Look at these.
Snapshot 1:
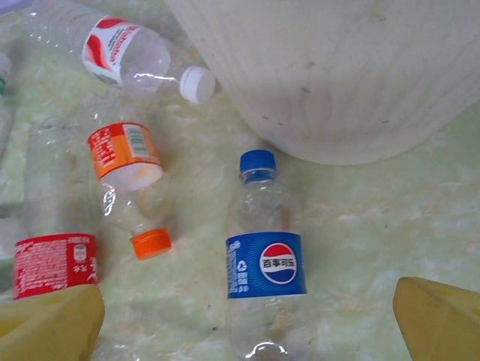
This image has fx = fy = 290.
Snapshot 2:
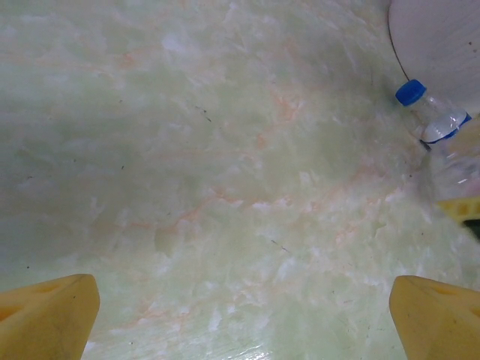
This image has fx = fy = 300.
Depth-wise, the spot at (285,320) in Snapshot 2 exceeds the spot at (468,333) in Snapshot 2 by 166 mm.
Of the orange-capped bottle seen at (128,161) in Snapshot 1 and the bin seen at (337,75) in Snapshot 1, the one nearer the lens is the bin.
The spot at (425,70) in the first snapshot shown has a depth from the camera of 106 mm.
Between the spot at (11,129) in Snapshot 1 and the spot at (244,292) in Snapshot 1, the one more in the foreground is the spot at (244,292) in Snapshot 1.
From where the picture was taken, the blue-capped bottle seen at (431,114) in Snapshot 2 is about 376 mm away.
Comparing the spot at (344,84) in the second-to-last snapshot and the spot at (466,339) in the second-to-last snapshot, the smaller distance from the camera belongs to the spot at (466,339) in the second-to-last snapshot.
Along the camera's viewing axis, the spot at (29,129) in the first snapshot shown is 344 mm out.
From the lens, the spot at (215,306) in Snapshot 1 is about 249 mm away.
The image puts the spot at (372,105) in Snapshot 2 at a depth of 358 mm.
